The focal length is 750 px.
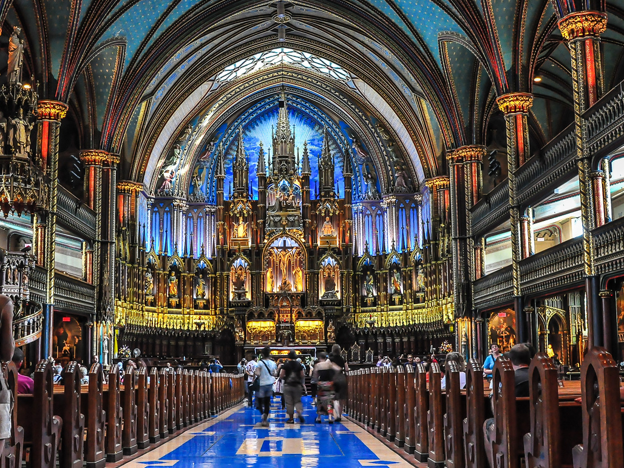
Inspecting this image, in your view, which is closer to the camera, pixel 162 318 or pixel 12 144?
pixel 12 144

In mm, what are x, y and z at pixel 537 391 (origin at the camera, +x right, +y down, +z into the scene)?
(1491, 1042, 5024)

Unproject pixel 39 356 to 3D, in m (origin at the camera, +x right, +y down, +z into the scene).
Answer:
(-7.78, 3.49, 21.02)

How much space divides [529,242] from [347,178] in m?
15.8

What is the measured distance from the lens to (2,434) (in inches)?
145

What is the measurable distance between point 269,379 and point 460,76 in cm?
1606

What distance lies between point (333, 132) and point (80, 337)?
17.8 metres

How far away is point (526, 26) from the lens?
22179mm

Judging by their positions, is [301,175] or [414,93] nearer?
[414,93]

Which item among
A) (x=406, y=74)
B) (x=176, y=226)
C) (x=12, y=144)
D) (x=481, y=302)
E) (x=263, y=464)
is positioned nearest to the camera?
(x=263, y=464)

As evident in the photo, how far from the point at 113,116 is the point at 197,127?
32.7ft

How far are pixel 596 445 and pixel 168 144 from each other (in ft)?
109

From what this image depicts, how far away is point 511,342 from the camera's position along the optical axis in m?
29.5

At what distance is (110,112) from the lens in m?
27.3

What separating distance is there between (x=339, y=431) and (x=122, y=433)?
4.78m

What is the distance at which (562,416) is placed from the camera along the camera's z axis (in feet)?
16.8

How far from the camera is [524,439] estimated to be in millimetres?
5226

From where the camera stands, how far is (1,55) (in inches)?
986

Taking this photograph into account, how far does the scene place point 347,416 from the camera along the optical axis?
58.4 ft

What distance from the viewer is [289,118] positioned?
40506 mm

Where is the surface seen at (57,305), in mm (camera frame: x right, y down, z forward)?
(-7846, 2212, 22753)

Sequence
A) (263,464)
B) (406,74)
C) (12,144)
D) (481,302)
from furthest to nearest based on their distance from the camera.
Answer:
1. (406,74)
2. (481,302)
3. (12,144)
4. (263,464)

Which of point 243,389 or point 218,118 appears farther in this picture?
point 218,118
